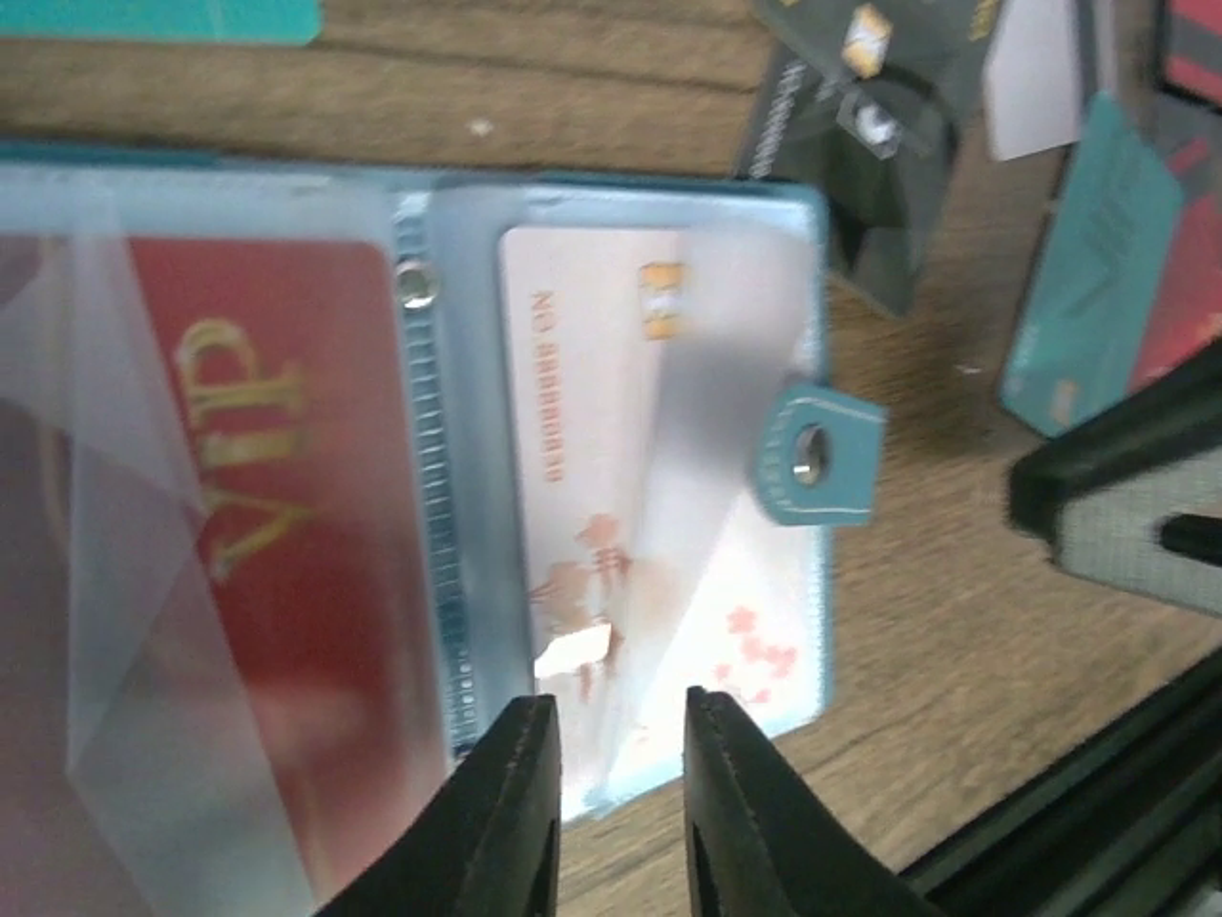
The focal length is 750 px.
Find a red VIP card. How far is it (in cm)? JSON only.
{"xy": [277, 335], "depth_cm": 8.7}
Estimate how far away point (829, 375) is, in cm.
15.0
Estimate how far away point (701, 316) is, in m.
0.119
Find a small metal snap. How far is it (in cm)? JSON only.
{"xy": [413, 276], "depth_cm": 9.6}
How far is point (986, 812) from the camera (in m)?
0.206
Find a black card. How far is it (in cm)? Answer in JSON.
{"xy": [863, 109], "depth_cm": 14.7}
